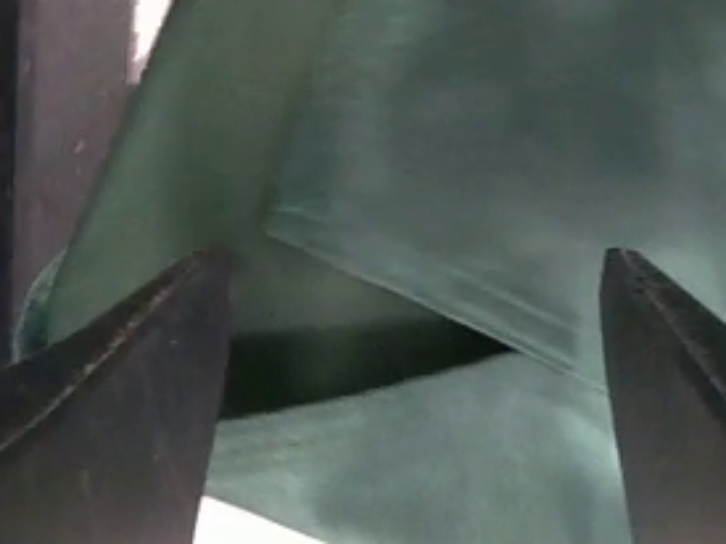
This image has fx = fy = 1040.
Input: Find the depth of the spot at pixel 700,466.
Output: 89 millimeters
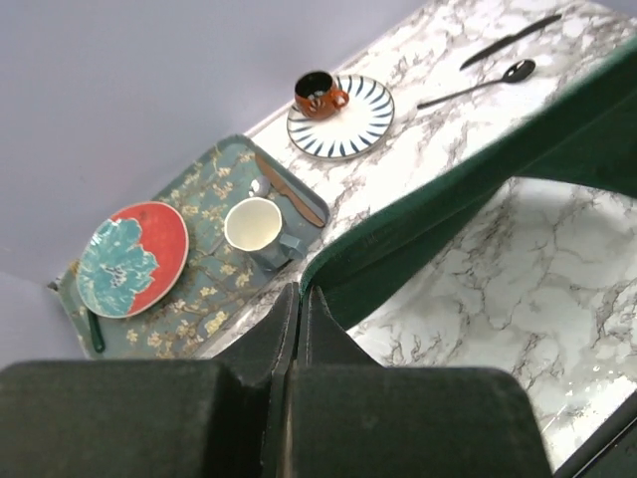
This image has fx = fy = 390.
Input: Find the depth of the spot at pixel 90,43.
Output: 519 millimeters
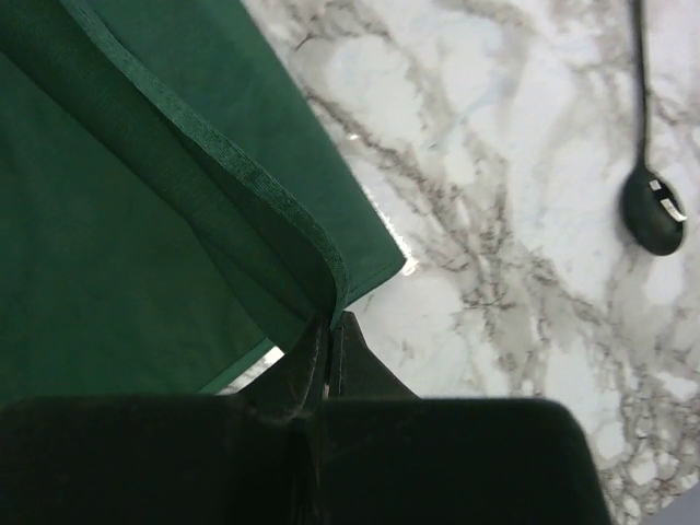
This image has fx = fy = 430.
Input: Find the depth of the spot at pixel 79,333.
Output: 240 millimeters
